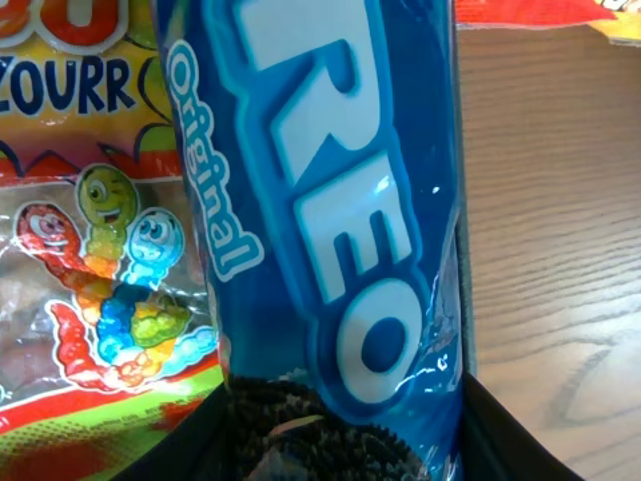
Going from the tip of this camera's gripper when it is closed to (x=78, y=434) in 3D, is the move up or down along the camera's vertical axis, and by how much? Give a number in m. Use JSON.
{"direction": "down", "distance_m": 0.026}

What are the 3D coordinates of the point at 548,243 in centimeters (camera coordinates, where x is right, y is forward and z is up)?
(11.9, 22.0, -0.2)

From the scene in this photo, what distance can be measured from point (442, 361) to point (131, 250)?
0.10 metres

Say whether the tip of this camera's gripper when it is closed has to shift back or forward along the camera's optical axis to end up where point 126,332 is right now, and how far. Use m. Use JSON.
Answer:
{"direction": "forward", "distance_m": 0.039}

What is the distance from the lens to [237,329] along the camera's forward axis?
0.06 metres

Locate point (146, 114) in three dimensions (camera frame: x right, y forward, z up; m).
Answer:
(-0.050, 0.129, 0.037)

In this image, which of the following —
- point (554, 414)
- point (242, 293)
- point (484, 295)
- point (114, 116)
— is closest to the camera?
point (242, 293)

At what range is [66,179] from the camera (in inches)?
4.78

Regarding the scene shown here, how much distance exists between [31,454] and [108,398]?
27mm

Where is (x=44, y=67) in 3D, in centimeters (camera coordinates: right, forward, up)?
(-7.2, 11.7, 4.5)

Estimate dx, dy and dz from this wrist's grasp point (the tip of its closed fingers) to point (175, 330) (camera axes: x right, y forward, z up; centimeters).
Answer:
(-5.0, 4.4, 0.5)

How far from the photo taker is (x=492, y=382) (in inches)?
8.81

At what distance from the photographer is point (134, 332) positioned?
135mm

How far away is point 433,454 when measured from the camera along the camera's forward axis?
66 mm

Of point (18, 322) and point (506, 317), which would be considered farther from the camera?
point (506, 317)

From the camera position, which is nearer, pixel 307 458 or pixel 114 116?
pixel 307 458

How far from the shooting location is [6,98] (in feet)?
0.37

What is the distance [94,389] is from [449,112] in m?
0.13

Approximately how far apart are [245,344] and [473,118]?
167 millimetres

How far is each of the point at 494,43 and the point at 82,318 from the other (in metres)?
0.19

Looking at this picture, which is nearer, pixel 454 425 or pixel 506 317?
pixel 454 425

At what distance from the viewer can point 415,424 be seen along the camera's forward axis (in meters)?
0.06

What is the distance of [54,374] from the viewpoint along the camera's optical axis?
0.423 ft

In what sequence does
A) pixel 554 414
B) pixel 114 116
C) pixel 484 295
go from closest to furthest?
pixel 114 116
pixel 484 295
pixel 554 414

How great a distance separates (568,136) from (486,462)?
7.79 inches

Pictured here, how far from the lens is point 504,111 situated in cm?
19.6

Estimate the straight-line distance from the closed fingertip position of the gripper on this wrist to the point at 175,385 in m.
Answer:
0.07
